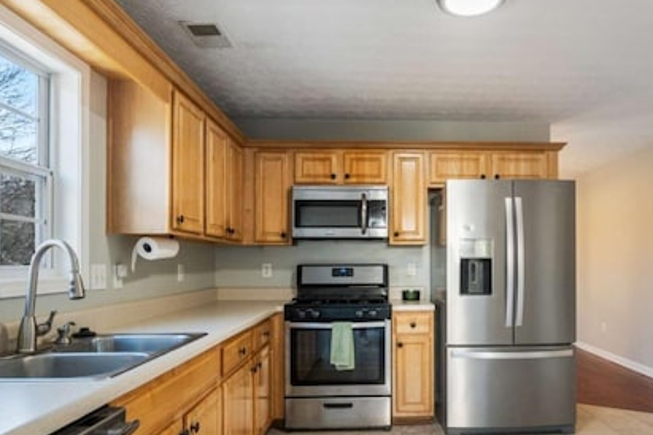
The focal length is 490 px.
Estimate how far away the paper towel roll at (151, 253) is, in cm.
250.4
